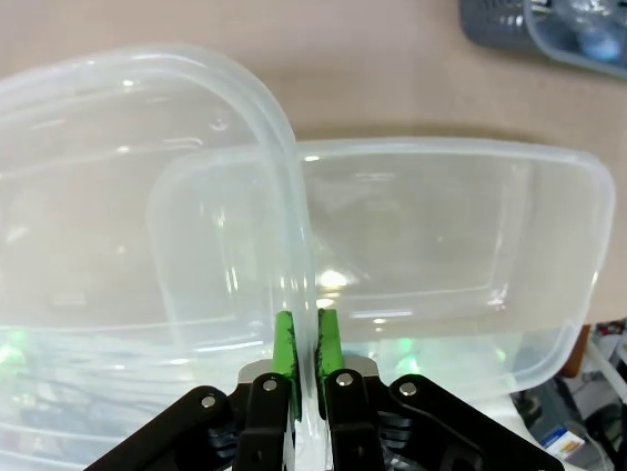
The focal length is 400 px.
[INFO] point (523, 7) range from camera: 17.3 centimetres
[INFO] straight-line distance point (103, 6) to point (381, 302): 35.4 centimetres
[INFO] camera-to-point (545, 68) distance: 29.1 centimetres
